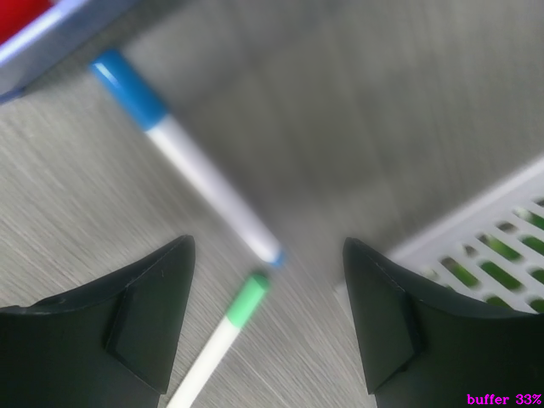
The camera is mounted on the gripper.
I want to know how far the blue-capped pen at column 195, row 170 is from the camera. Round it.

15 centimeters.

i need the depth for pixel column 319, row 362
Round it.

24 centimeters.

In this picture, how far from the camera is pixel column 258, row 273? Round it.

19 centimeters.

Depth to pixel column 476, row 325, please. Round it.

5 centimeters.

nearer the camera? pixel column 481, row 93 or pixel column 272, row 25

Pixel column 272, row 25.

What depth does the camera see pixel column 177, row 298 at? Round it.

13 centimeters.

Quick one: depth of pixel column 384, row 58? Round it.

15 centimeters.

